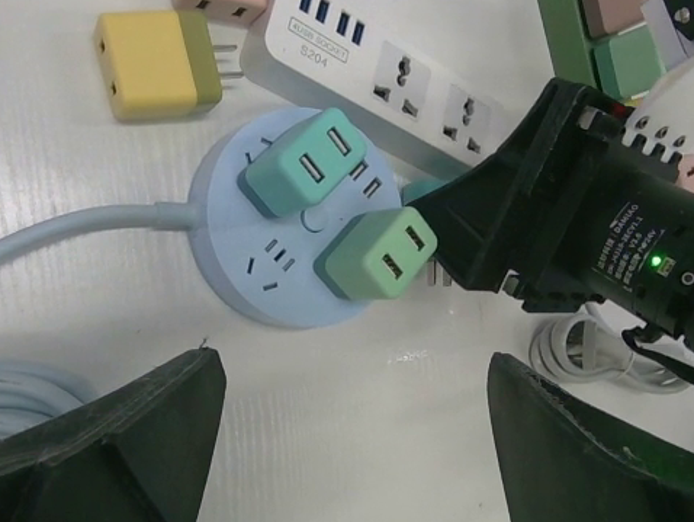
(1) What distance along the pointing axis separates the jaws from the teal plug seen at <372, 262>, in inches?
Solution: 3.2 inches
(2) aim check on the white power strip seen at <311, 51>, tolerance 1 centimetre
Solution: No
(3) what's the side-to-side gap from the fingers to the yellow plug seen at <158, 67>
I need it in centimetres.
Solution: 8.7 centimetres to the left
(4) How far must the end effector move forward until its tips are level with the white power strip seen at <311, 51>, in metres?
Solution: 0.183 metres
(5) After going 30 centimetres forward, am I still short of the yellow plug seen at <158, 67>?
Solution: No
